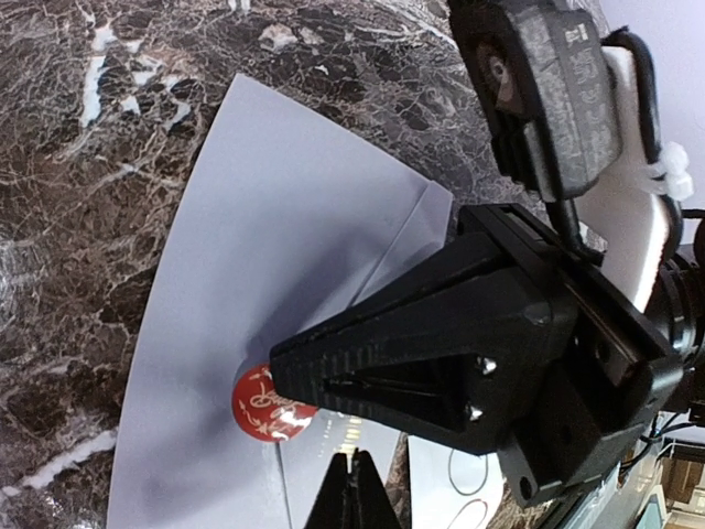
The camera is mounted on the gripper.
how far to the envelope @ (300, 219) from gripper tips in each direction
Left: 1.8cm, up: 4.8cm, forward: 6.3cm.
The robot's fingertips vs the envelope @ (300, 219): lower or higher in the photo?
Lower.
